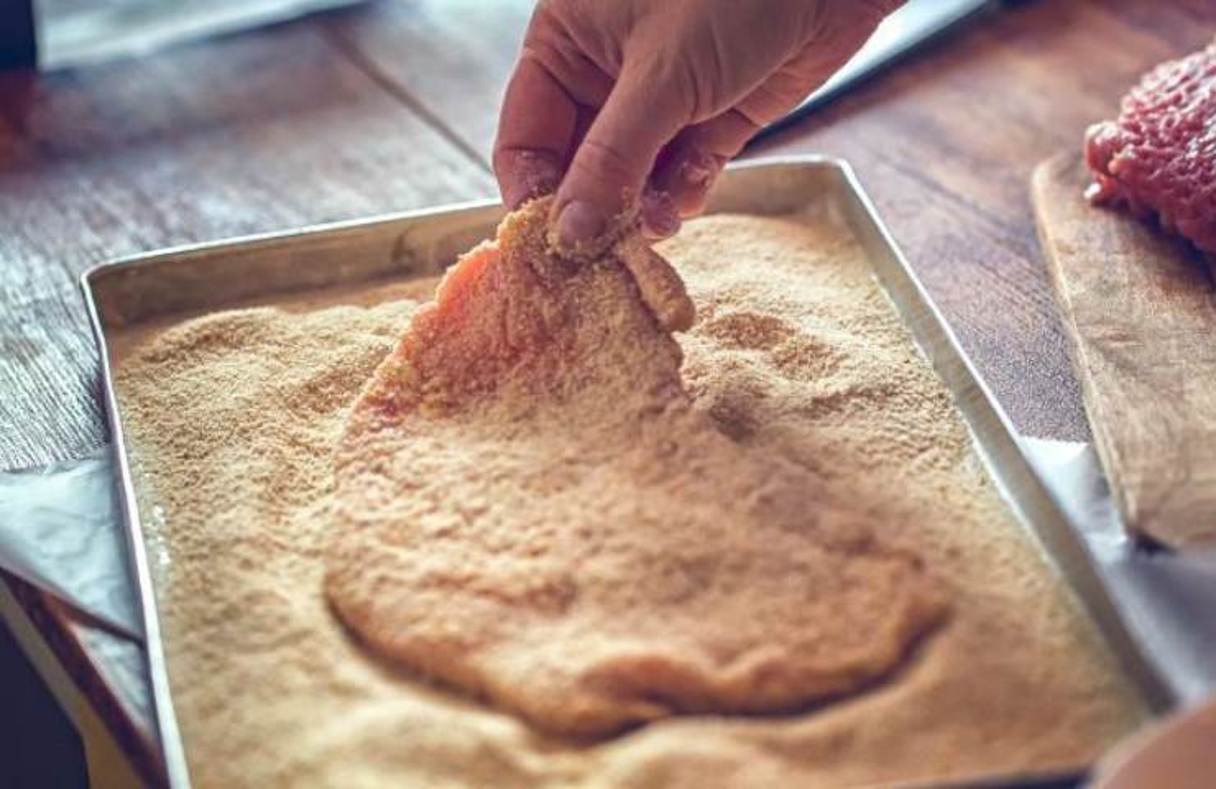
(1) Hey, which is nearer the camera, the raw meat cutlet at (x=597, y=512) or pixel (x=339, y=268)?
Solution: The raw meat cutlet at (x=597, y=512)
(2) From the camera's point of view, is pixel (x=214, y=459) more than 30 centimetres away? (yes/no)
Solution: Yes
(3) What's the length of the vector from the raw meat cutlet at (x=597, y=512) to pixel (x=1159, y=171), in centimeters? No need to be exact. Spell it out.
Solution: Twenty-nine centimetres
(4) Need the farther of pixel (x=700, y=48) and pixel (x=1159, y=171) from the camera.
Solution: Pixel (x=1159, y=171)
